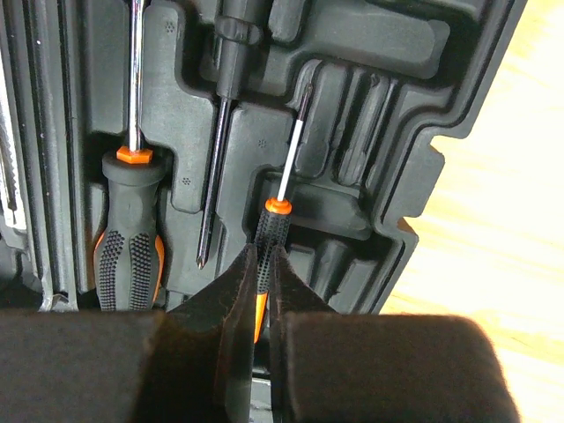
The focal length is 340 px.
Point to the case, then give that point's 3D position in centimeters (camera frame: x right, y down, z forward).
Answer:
(389, 40), at (4.1, -6.2, 12.6)

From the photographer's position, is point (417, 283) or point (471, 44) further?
point (417, 283)

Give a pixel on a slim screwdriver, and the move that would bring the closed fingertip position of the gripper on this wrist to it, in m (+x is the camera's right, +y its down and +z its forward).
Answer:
(271, 231), offset (0.003, -0.010, -0.006)

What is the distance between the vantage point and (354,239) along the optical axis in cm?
16.2

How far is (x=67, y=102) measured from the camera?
12.7 centimetres

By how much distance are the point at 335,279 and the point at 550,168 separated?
0.358ft

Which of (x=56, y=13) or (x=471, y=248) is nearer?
(x=56, y=13)

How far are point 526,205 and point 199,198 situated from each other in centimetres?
15.2

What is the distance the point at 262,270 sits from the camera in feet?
0.47

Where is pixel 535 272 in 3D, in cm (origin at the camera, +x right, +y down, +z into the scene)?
(13.4, 3.3, 17.7)

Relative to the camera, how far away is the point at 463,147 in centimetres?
15.2

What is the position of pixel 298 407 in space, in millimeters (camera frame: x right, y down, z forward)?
(2, 17, 29)

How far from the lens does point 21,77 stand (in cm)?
12.3

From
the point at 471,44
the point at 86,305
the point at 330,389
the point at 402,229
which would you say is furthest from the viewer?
the point at 86,305

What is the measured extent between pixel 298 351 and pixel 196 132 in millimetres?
115

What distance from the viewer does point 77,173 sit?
0.459ft

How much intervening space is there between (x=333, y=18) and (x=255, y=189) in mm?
71

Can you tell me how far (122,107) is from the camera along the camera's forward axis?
0.433ft

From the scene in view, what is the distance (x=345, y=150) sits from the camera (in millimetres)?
132
